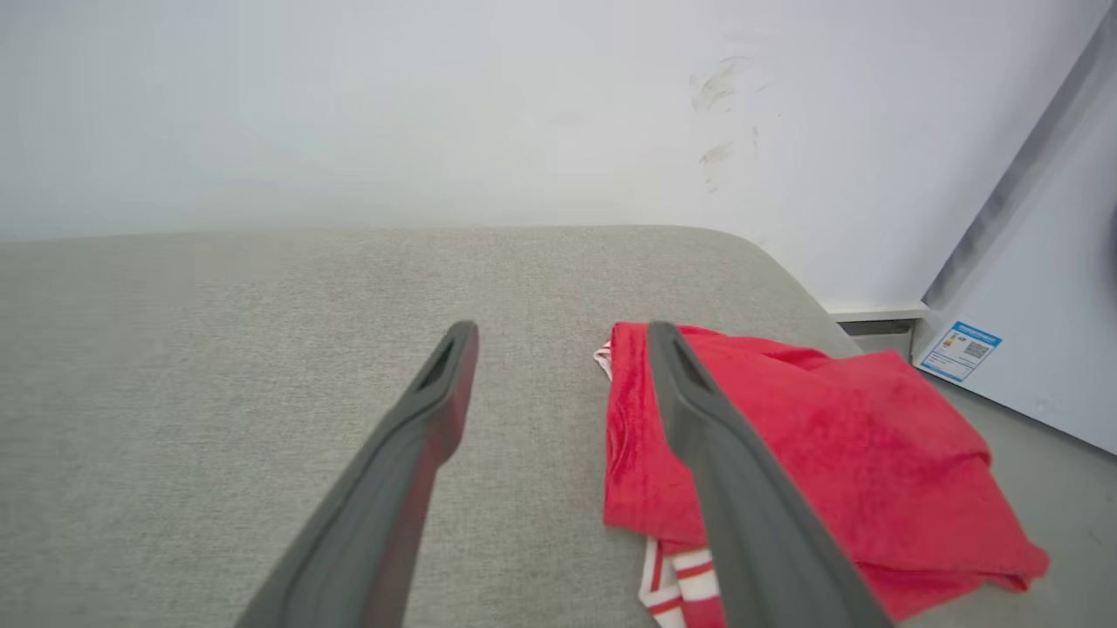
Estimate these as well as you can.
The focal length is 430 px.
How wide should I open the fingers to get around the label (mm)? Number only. 104
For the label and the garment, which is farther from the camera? label
